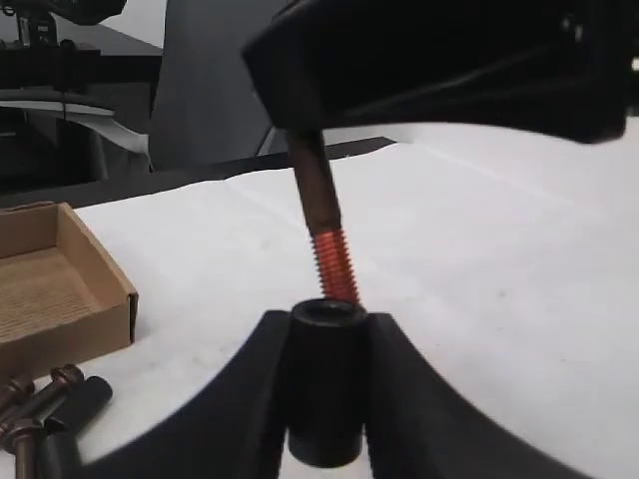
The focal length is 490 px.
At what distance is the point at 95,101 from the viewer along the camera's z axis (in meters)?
1.157

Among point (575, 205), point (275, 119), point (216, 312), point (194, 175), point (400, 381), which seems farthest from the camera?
point (575, 205)

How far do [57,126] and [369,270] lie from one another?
204.4 centimetres

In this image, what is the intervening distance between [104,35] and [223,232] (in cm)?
120.0

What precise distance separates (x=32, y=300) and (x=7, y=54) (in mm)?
939

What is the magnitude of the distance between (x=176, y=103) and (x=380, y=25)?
109.5 cm

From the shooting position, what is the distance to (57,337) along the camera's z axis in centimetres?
29.1

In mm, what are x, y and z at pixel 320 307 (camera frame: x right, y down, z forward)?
(0, 21, 114)

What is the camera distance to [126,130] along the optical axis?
48.27 inches

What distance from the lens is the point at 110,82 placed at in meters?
1.242

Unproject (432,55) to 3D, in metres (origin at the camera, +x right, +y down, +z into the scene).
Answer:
(0.023, -0.033, 0.099)

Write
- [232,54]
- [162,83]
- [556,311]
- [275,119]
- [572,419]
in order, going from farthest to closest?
[162,83], [232,54], [556,311], [572,419], [275,119]

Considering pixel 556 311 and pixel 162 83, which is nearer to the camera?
pixel 556 311

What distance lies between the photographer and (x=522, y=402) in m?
0.332

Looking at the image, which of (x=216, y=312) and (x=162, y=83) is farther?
(x=162, y=83)

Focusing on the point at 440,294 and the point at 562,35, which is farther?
the point at 440,294

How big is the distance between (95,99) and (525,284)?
105.7cm

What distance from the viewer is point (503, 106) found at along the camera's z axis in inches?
3.75

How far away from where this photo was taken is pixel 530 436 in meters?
0.307

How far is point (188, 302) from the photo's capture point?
1.254 ft

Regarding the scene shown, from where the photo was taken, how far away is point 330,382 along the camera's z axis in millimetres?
105

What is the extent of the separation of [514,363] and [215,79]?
2.759 ft

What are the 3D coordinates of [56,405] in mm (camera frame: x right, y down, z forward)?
(-147, 105, 278)
